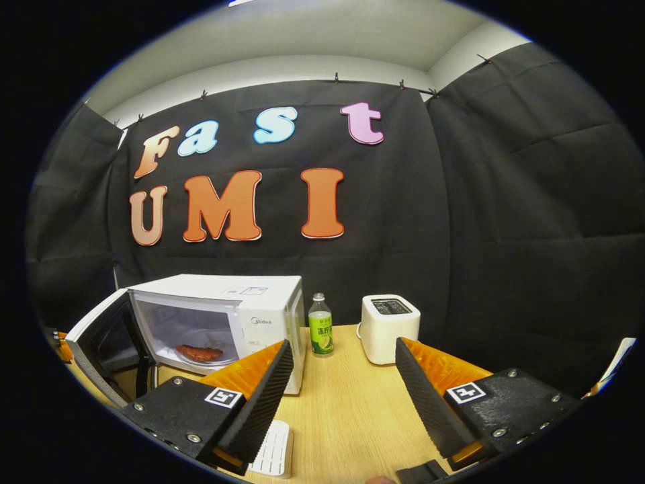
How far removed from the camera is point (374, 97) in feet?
2.85

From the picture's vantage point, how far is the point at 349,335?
665 mm

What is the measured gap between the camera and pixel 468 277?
0.72 metres

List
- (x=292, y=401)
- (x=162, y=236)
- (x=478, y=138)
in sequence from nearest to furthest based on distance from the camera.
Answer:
(x=292, y=401)
(x=478, y=138)
(x=162, y=236)

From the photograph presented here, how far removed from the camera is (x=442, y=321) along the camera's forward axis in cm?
81.4

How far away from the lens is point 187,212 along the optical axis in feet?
2.64

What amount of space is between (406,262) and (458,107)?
91.8 cm

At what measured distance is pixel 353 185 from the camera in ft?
2.76

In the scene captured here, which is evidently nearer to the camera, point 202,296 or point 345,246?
point 202,296

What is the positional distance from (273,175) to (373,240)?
50.1 cm

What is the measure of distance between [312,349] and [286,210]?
573 mm

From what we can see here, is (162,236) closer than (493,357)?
No

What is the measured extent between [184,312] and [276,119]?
3.115ft

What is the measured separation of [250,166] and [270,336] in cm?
75.7

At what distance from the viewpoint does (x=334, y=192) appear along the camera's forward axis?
32.70 inches

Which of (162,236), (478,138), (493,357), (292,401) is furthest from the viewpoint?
(162,236)

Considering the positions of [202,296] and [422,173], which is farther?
[422,173]

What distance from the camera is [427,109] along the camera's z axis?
2.952 ft

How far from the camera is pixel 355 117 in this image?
851 millimetres

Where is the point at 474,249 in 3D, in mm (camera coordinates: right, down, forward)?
(603, 29, 708)

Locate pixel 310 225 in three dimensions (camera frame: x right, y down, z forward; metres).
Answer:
(-0.048, -0.072, 0.825)

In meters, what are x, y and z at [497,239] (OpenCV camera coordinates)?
(0.637, -0.015, 0.598)

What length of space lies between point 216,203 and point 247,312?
0.66 m
